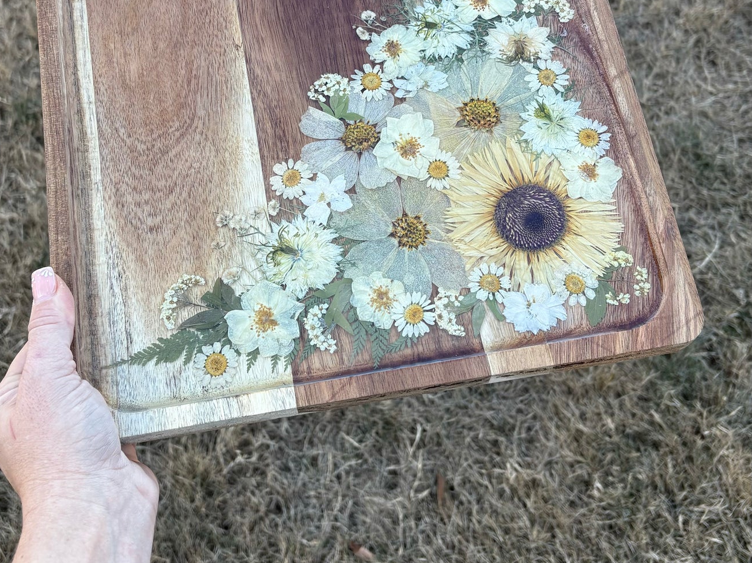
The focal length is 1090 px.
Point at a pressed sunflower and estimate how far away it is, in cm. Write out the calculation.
Pixel: (526, 216)
Opposite edges: (450, 188), (611, 250)
Apparent size = √((611 − 450)² + (250 − 188)²) = 173 px
Actual size ≈ 8.5 cm
Distance from the camera = focal length × actual size ÷ apparent size = 1090 × 8.5 ÷ 173 = 53.6 cm
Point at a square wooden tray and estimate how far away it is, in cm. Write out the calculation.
Pixel: (233, 102)
Opposite edges: (42, 87), (662, 186)
Apparent size = √((662 − 42)² + (186 − 87)²) = 628 px
Actual size ≈ 31.7 cm
Distance from the camera = focal length × actual size ÷ apparent size = 1090 × 31.7 ÷ 628 = 55.0 cm
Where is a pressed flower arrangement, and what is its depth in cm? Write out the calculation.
Pixel: (424, 183)
Opposite edges: (228, 387), (574, 12)
Apparent size = √((574 − 228)² + (387 − 12)²) = 510 px
Actual size ≈ 25.2 cm
Distance from the camera = focal length × actual size ÷ apparent size = 1090 × 25.2 ÷ 510 = 53.9 cm
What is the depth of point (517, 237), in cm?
53.0
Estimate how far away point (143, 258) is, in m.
0.534
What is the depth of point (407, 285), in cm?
52.3
